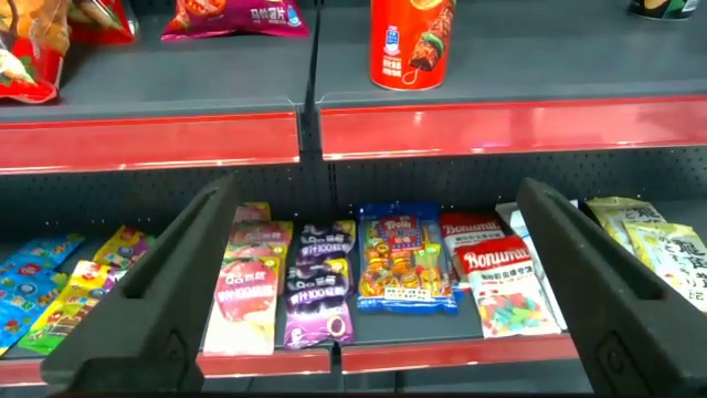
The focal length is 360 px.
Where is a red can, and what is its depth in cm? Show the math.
Location: (411, 44)
Endpoints: (370, 45), (449, 45)
Apparent size = 449 - 370 = 79 px
Real size ≈ 6.2 cm
Depth = focal length * real size / apparent size = 360 * 6.2 / 79 = 28.3 cm
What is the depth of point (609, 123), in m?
0.283
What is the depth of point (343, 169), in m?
0.692
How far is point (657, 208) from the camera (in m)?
0.778
